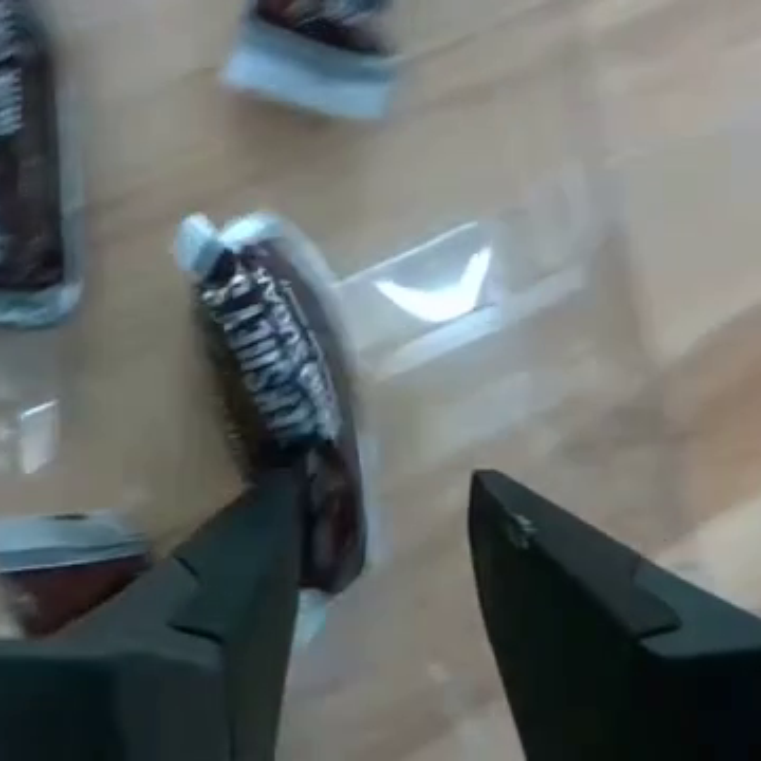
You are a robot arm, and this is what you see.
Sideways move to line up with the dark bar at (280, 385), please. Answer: left 0.018 m
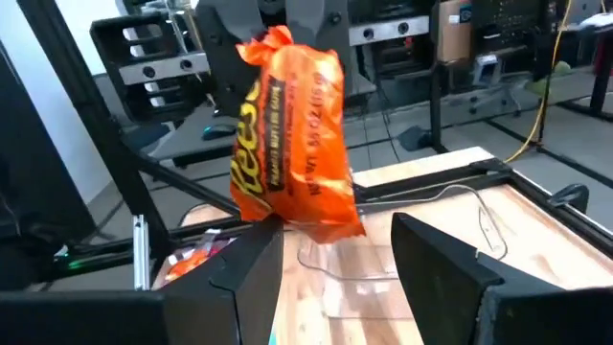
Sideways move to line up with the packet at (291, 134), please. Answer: left 0.017 m
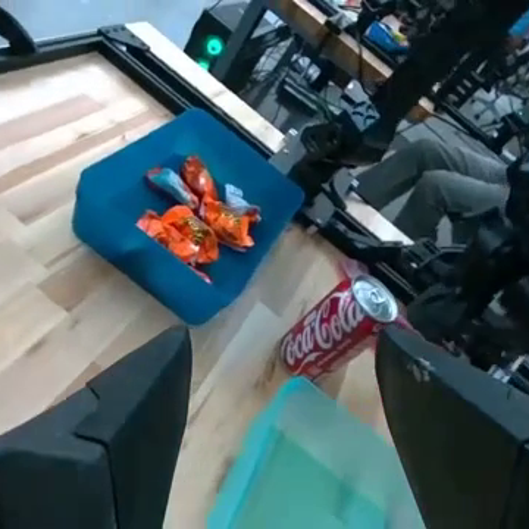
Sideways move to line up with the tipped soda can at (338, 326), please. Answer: right 0.077 m
